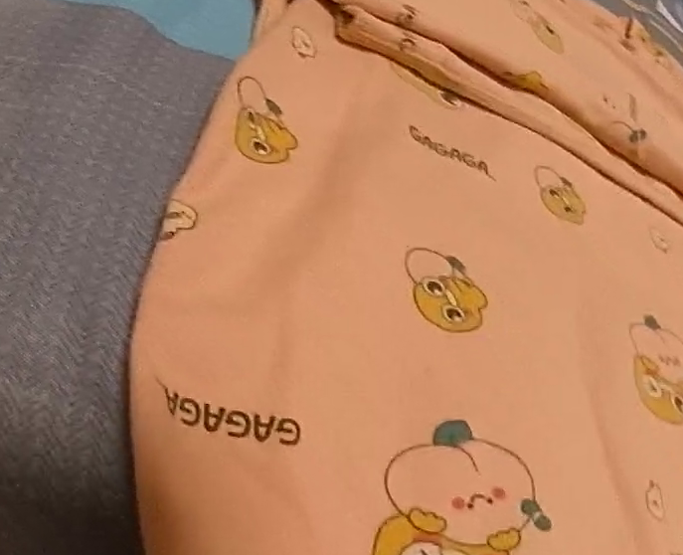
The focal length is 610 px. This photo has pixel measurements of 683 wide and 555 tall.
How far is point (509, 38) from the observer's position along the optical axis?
0.779ft

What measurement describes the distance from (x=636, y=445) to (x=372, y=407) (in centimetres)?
9.0

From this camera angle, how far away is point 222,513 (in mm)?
104

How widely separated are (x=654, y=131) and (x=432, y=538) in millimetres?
263

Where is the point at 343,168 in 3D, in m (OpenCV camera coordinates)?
(0.000, -0.030, 0.166)

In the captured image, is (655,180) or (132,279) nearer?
(132,279)

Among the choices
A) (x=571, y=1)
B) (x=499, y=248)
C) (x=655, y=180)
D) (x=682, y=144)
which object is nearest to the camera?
(x=499, y=248)

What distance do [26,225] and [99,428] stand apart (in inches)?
1.91

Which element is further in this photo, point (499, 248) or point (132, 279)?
point (499, 248)

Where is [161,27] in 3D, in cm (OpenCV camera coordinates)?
(-5.7, -7.7, 17.1)

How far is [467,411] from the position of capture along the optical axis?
0.141 m

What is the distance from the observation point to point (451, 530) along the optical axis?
0.122m

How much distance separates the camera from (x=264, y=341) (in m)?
0.128

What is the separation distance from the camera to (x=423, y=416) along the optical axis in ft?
0.444

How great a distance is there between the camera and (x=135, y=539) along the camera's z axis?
0.099m

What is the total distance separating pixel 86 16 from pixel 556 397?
0.581ft

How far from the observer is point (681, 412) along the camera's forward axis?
182 mm

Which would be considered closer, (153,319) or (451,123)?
(153,319)

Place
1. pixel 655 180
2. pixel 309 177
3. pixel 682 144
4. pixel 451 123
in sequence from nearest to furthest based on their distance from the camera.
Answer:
pixel 309 177 → pixel 451 123 → pixel 655 180 → pixel 682 144

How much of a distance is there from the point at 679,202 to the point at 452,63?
0.449ft

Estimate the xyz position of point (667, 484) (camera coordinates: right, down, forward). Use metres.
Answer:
(0.099, 0.061, 0.160)

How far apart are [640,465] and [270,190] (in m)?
0.130

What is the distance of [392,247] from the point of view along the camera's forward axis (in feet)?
0.521
